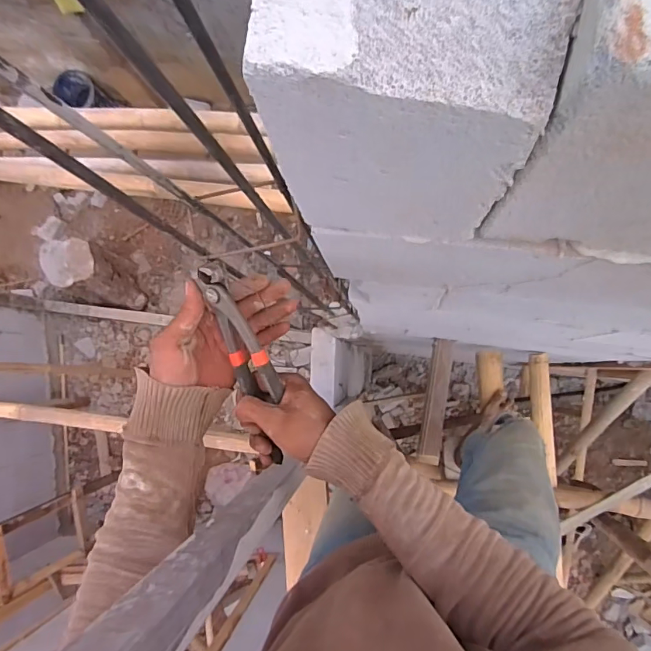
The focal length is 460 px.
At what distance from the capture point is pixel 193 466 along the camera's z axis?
439 mm

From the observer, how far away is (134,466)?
417mm

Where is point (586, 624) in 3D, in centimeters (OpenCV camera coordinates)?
(20.1, 23.2, 33.7)

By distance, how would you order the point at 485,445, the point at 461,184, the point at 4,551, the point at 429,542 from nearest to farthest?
the point at 461,184, the point at 429,542, the point at 485,445, the point at 4,551

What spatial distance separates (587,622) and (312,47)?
422 millimetres

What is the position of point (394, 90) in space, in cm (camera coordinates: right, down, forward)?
(2.7, -9.0, 19.0)

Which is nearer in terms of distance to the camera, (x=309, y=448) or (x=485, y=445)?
(x=309, y=448)

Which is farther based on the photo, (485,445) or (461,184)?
(485,445)

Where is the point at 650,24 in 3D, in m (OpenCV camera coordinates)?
(0.104, -0.095, 0.156)

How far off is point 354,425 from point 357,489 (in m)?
0.058

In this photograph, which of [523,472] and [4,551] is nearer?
[523,472]

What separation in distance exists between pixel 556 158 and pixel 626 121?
3.5cm

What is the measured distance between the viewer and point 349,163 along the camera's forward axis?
0.256 meters

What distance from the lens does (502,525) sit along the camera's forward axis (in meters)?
0.626

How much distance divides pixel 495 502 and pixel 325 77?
2.076ft

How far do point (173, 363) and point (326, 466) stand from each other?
0.165 meters

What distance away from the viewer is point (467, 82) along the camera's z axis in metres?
0.187

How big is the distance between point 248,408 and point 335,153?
0.247m

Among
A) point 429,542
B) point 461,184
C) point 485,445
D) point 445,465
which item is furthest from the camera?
point 445,465

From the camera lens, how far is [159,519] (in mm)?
410

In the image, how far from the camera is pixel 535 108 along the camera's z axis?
0.191 meters

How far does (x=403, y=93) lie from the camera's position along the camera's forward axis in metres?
0.189

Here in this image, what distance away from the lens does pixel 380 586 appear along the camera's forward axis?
1.298 ft
